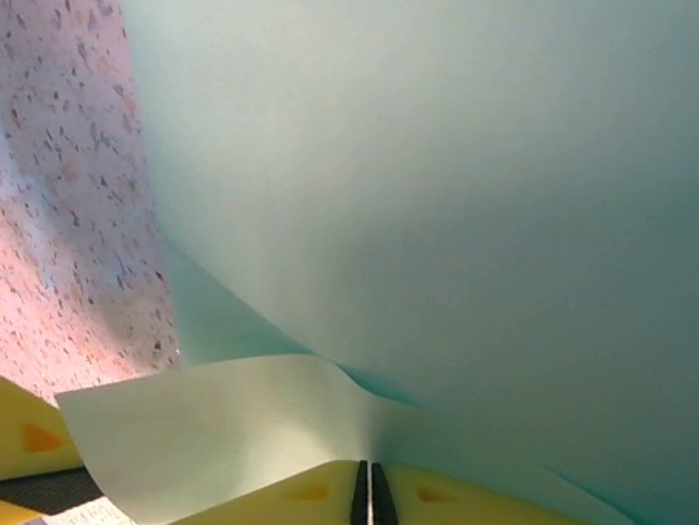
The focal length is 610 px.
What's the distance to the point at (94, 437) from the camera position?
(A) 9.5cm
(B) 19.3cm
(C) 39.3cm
(A)

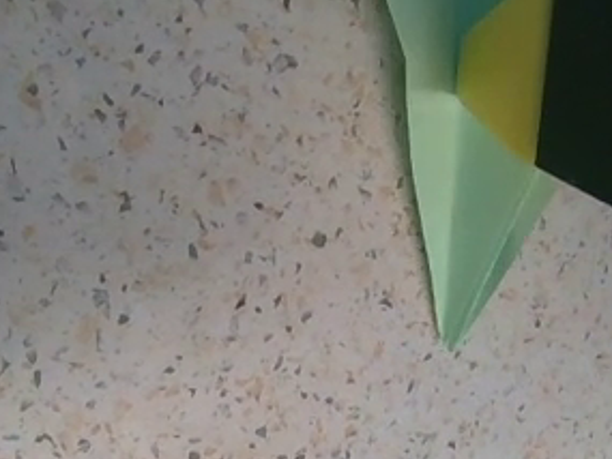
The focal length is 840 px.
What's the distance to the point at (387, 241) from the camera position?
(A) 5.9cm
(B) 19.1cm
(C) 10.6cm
(B)

